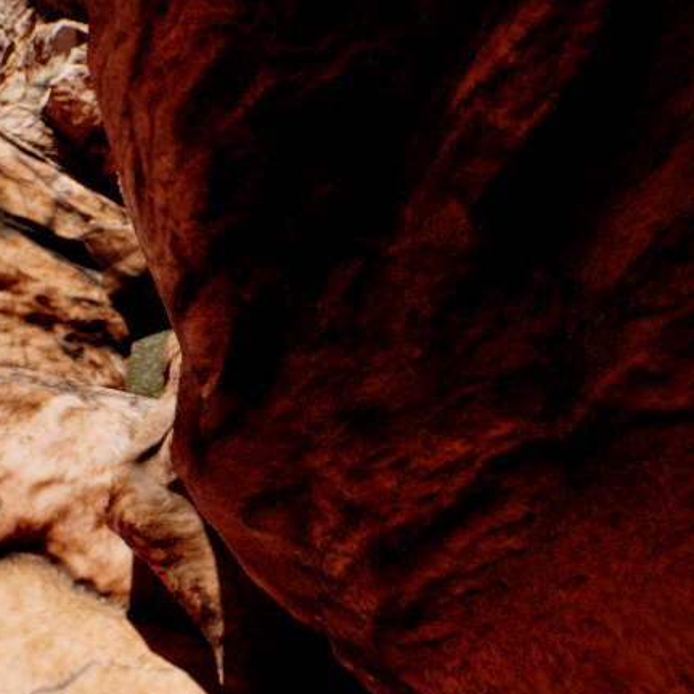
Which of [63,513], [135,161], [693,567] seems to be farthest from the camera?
[63,513]

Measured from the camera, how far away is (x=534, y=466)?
300 centimetres

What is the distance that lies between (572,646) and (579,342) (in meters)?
1.66

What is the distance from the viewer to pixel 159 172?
401cm

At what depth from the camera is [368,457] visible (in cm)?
386

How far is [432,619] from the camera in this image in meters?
3.56

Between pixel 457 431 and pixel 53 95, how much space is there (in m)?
36.4

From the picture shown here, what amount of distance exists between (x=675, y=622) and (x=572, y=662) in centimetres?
69

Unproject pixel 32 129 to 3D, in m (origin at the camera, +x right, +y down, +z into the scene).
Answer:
(-17.78, -12.13, 32.42)

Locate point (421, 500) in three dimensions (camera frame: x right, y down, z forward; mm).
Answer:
(521, 1065, 3409)

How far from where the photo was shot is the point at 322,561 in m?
4.52

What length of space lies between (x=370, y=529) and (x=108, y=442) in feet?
32.2

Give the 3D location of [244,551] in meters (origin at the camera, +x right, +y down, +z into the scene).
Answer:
(-1.18, 2.42, 5.86)

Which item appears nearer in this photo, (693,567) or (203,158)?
(693,567)

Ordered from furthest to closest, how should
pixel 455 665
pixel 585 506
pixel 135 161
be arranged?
1. pixel 135 161
2. pixel 455 665
3. pixel 585 506

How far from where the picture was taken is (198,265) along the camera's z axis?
4.51 metres

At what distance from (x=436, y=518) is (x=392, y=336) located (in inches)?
57.4

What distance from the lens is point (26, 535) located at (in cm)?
1059

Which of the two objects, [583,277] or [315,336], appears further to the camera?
[315,336]

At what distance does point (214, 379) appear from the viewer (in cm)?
538

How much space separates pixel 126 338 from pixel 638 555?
19.8 meters

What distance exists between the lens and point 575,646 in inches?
99.9

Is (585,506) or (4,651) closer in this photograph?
(585,506)
